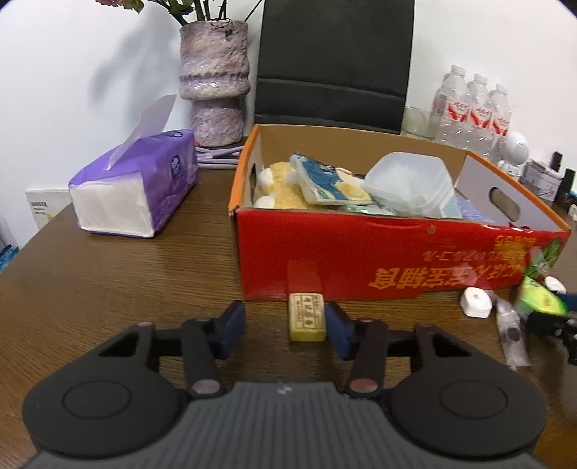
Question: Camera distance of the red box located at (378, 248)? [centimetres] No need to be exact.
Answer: 15 centimetres

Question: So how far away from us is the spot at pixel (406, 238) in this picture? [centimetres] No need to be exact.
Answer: 15 centimetres

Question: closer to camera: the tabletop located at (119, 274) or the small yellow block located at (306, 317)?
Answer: the small yellow block

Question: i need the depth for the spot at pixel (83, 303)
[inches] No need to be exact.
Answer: 6 inches

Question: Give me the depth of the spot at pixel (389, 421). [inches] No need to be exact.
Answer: 2 inches

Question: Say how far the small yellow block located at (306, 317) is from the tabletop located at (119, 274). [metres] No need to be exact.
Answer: 0.16 metres

